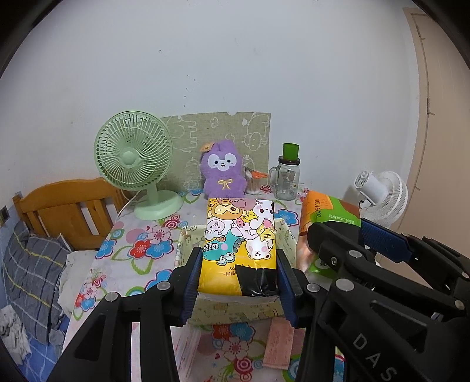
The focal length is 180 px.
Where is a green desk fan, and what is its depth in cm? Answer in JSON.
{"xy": [132, 145], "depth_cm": 35.2}
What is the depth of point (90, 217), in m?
0.63
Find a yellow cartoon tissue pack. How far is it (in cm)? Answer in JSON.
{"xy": [238, 251], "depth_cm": 10.5}
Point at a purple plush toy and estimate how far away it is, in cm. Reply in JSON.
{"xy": [221, 164], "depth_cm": 55.3}
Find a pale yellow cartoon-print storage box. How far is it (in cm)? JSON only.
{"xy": [208, 312], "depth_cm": 21.1}
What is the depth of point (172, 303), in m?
0.07
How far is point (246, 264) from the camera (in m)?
0.10
